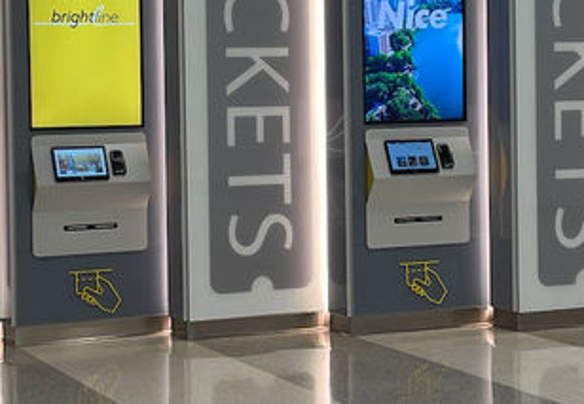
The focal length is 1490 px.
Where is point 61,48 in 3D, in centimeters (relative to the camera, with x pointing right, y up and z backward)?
(-131, 87, -840)

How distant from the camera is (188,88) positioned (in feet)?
28.0

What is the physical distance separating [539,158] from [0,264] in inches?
128

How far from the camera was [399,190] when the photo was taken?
8.80 metres

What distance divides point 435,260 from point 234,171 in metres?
1.35

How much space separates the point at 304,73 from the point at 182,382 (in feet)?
7.43

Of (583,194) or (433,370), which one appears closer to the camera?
(433,370)

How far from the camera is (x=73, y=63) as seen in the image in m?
8.43

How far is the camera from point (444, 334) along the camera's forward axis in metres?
8.85

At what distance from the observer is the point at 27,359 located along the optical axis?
26.4 ft

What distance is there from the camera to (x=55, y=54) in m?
8.38

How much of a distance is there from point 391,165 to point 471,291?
3.24 feet

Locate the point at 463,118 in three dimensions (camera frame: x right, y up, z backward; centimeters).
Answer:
(103, 50, -901)

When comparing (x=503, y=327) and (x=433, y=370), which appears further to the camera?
(x=503, y=327)

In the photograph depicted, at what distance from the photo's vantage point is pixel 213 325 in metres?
8.73

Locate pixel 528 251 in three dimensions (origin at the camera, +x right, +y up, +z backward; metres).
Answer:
(1.42, -0.29, -9.02)

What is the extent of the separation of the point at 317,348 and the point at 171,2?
2137 millimetres

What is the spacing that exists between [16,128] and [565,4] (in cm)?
335

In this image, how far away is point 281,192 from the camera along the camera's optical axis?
8837mm

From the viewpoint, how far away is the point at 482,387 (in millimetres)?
7170
